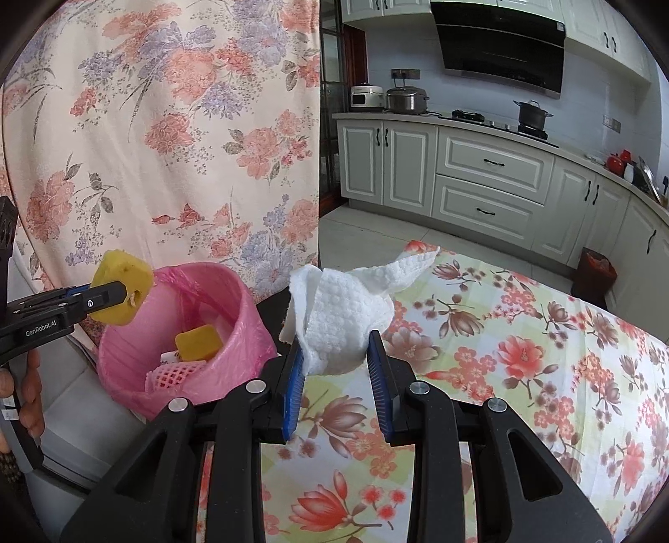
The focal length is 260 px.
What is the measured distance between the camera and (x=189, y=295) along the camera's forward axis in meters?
0.383

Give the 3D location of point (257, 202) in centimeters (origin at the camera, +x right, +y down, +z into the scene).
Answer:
(-16.9, -15.9, 52.1)

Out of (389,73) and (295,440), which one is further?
(389,73)

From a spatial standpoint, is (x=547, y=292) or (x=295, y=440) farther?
(x=547, y=292)

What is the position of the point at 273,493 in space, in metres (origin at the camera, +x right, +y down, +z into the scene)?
(-0.061, 0.210, 0.178)

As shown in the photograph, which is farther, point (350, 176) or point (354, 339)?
point (350, 176)

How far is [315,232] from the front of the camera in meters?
0.705

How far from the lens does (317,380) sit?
0.927 feet

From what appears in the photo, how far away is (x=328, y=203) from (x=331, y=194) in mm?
104

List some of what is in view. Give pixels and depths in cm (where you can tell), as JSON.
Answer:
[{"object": "crumpled white paper towel", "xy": [347, 316], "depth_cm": 10.5}, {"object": "floral tablecloth", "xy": [523, 376], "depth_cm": 24.4}, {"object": "yellow block", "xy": [199, 341], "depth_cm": 32.6}, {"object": "dark red bin", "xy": [593, 272]}]

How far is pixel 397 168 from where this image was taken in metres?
1.614

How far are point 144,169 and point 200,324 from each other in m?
0.291

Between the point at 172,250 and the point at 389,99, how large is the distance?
1717 mm

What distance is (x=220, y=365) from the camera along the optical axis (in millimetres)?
224

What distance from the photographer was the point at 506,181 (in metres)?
1.199

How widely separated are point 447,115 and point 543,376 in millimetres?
1814

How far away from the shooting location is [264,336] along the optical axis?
0.309 metres

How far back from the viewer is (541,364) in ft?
0.815
